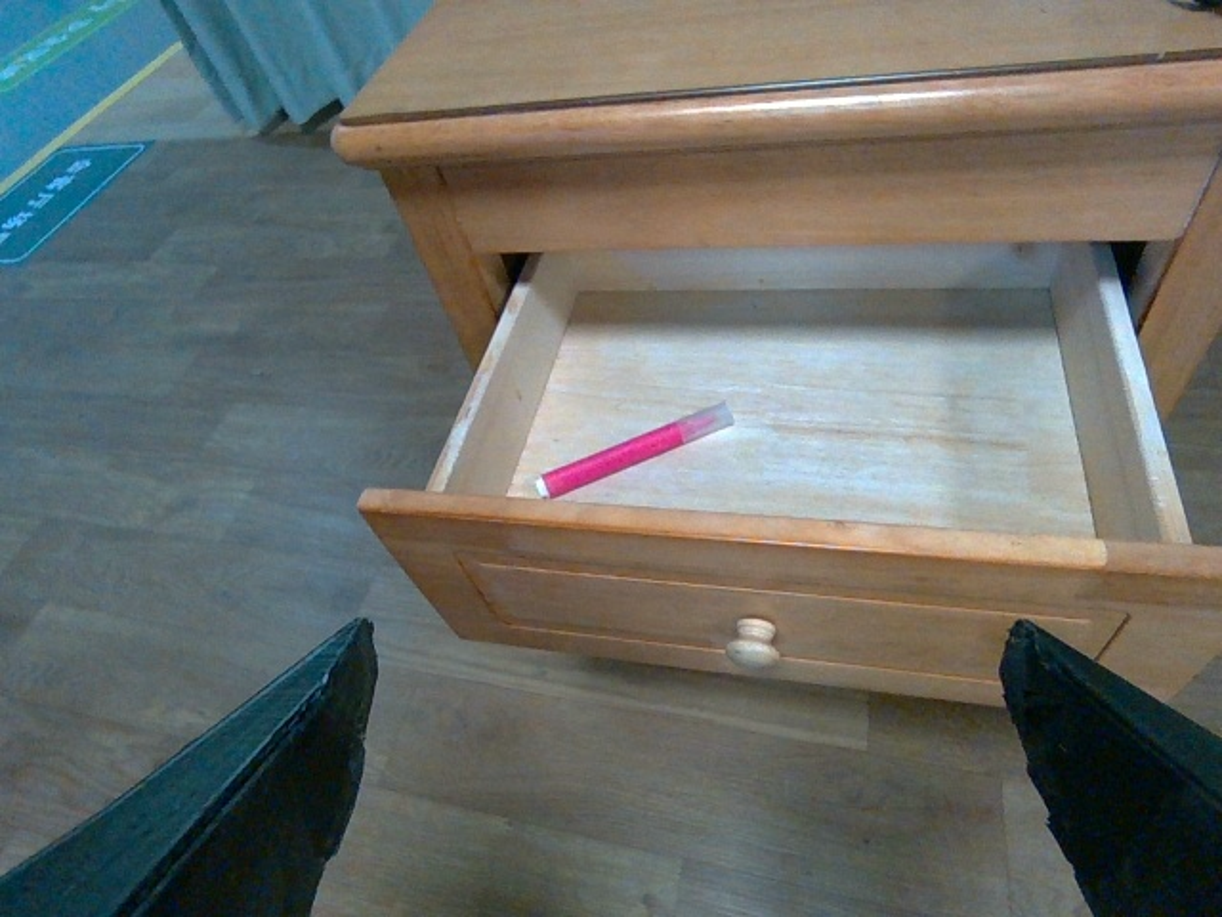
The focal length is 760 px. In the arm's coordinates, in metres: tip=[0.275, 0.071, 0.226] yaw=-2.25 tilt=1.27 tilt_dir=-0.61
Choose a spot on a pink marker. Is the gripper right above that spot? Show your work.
Pink marker: pixel (631, 453)
Spot straight below the gripper: below the picture
Gap right in the picture ≈ -0.050 m
Gap up in the picture ≈ 0.274 m
Picture right, in the arm's axes = (cos(yaw), sin(yaw)) = (cos(-2.25), sin(-2.25)) = (-0.628, -0.778)
Picture up, in the arm's axes = (-sin(yaw), cos(yaw)) = (0.778, -0.628)
Move = gap right × picture right + gap up × picture up = -0.050 × (-0.628, -0.778) + 0.274 × (0.778, -0.628) = (0.245, -0.133) m
Target = tip + move = (0.275, 0.071) + (0.245, -0.133) = (0.520, -0.062) m
Distance to move = √(0.245² + (-0.133)²) = 0.279 m
Lined up (within 0.02 m)? 0.279 ≥ 0.02, so no
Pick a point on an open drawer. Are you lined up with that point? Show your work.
Open drawer: pixel (764, 595)
Spot straight below the gripper: below the picture
Gap right in the picture ≈ 0.017 m
Gap up in the picture ≈ 0.135 m
Picture right, in the arm's axes = (cos(yaw), sin(yaw)) = (cos(-2.25), sin(-2.25)) = (-0.628, -0.778)
Picture up, in the arm's axes = (-sin(yaw), cos(yaw)) = (0.778, -0.628)
Move = gap right × picture right + gap up × picture up = 0.017 × (-0.628, -0.778) + 0.135 × (0.778, -0.628) = (0.094, -0.098) m
Target = tip + move = (0.275, 0.071) + (0.094, -0.098) = (0.369, -0.027) m
Distance to move = √(0.094² + (-0.098)²) = 0.136 m
Lined up (within 0.02 m)? 0.136 ≥ 0.02, so no
